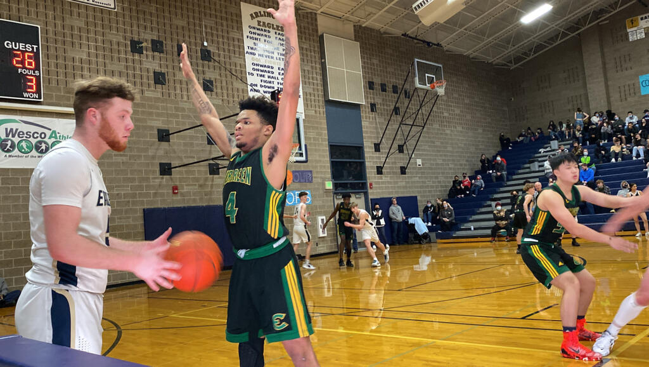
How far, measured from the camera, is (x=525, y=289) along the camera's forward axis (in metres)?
6.75

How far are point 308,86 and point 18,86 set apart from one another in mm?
8662

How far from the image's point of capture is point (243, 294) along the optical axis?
2.50m

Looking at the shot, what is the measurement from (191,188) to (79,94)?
452 inches

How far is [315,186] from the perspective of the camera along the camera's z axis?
16.0 metres

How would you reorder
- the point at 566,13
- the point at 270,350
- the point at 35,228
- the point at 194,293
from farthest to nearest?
1. the point at 566,13
2. the point at 194,293
3. the point at 270,350
4. the point at 35,228

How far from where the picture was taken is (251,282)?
97.6 inches

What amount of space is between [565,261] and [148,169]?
10.5 meters

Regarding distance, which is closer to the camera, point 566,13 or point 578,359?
point 578,359

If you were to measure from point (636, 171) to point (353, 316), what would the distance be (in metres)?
15.0

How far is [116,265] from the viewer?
1532 millimetres

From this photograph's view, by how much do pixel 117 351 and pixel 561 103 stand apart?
24.3 metres

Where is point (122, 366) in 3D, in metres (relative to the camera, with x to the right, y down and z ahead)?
(-0.54, 0.48, 1.27)

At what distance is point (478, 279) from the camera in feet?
26.6

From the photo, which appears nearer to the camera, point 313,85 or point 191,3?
point 191,3

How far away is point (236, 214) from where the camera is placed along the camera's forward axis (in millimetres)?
2553

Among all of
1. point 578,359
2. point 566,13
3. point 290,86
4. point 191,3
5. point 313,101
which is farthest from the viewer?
point 566,13

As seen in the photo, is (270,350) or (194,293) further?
(194,293)

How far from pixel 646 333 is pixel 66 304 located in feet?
14.7

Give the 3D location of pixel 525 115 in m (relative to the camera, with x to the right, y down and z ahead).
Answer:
(10.51, -3.56, 24.97)

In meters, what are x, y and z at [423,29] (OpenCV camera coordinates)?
(4.14, -6.41, 19.94)

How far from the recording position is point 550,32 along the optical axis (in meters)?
23.1

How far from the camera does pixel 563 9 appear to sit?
20781 mm
